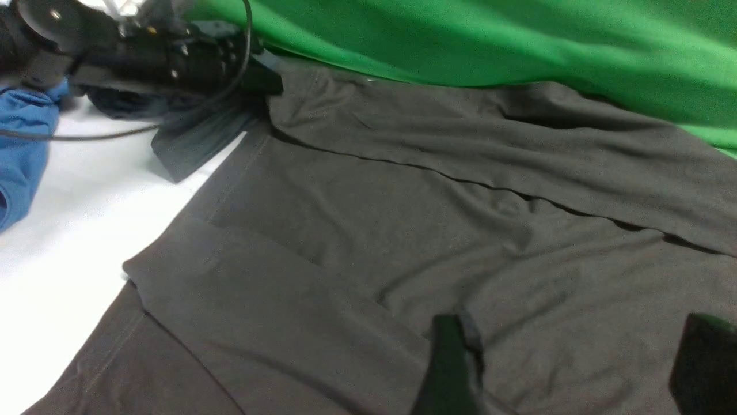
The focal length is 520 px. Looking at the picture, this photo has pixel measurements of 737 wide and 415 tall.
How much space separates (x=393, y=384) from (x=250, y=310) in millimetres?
133

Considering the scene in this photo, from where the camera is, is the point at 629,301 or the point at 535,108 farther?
the point at 535,108

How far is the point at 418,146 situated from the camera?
1.758 feet

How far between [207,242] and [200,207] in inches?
1.79

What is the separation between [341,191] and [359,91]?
5.68 inches

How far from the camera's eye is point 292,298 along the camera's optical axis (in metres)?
0.439

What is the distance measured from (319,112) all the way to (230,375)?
306 millimetres

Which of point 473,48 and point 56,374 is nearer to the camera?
point 56,374

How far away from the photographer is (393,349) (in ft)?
1.332

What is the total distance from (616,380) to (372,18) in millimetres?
407

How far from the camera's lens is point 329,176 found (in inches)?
20.80

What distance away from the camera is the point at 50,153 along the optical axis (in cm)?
55.6

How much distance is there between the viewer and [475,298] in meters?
0.429

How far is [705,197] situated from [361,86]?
1.185ft

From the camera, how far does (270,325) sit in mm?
425

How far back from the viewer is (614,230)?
46.2 cm

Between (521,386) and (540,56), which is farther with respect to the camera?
(540,56)

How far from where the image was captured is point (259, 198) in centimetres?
51.3

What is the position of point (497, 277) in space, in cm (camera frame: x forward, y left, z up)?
(44.0, -11.0, -5.3)

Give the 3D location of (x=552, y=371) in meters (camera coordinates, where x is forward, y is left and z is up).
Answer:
(0.387, -0.138, -0.116)

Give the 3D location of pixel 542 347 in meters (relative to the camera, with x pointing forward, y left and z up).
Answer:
(0.398, -0.134, -0.102)
